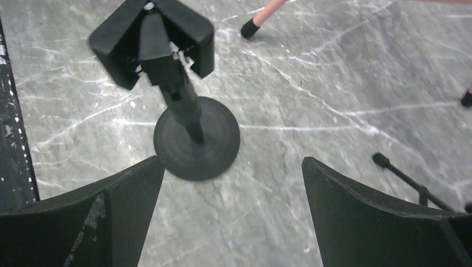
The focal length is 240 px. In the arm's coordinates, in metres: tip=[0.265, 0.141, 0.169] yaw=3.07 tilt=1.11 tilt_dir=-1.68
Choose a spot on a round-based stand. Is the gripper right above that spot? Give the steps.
Round-based stand: pixel (197, 161)
Spot straight below the gripper: (226, 176)
Offset right in the image: about -0.036 m
Offset up in the image: about 0.017 m
Image right, in the arm's axes = (cos(yaw), sin(yaw)) = (cos(3.07), sin(3.07)) = (-0.997, 0.072)
Image up, in the arm's axes = (-sin(yaw), cos(yaw)) = (-0.072, -0.997)
Move = offset right * image right + offset up * image up = -0.036 * (-0.997, 0.072) + 0.017 * (-0.072, -0.997) = (0.035, -0.020) m
Goal = tip + move = (0.265, 0.141) + (0.035, -0.020) = (0.300, 0.121) m
Length of the move = sqrt(0.035^2 + (-0.020)^2) = 0.040 m
Lined up (within 0.02 m)? 0.040 >= 0.02, so no
